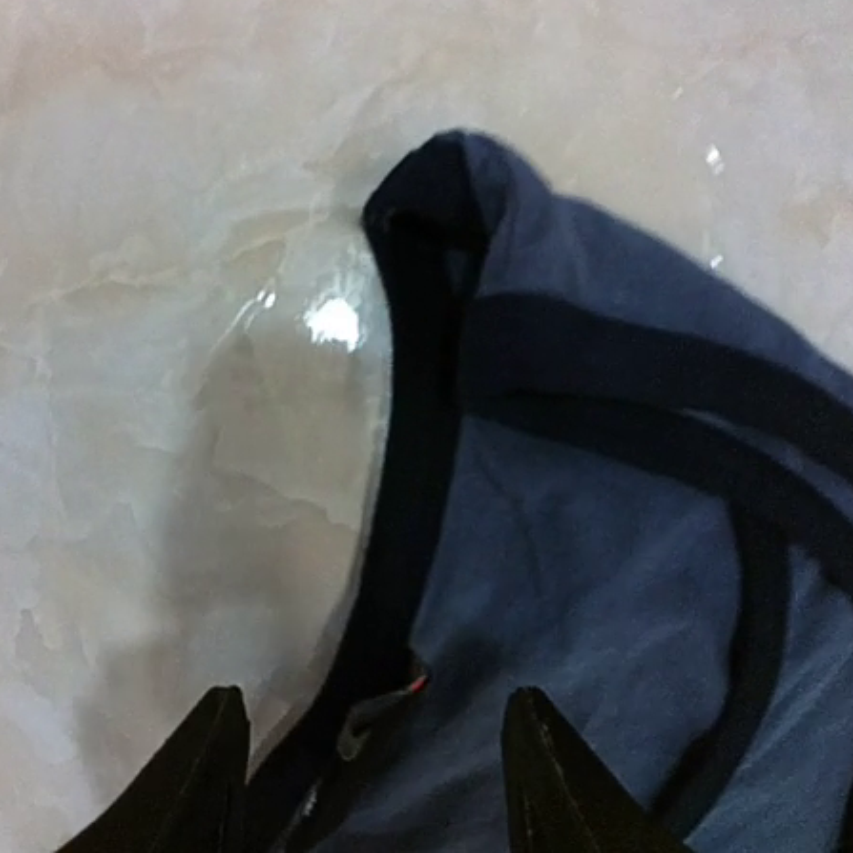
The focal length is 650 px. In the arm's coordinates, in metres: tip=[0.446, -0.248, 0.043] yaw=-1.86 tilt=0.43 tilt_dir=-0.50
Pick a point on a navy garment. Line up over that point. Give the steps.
Navy garment: pixel (588, 571)
Where the gripper would land: (358, 625)
Offset right in the image: about 0.053 m
Offset up in the image: about 0.009 m
Image right, in the arm's axes = (cos(yaw), sin(yaw)) = (cos(-1.86), sin(-1.86)) = (-0.285, -0.958)
Image up, in the arm's axes = (-sin(yaw), cos(yaw)) = (0.958, -0.285)
Move = offset right * image right + offset up * image up = 0.053 * (-0.285, -0.958) + 0.009 * (0.958, -0.285) = (-0.006, -0.053) m
Target = tip + move = (0.446, -0.248) + (-0.006, -0.053) = (0.440, -0.301) m
Distance to move = sqrt((-0.006)^2 + (-0.053)^2) = 0.053 m
Lined up before the move (within 0.02 m)? 0.053 >= 0.02, so no
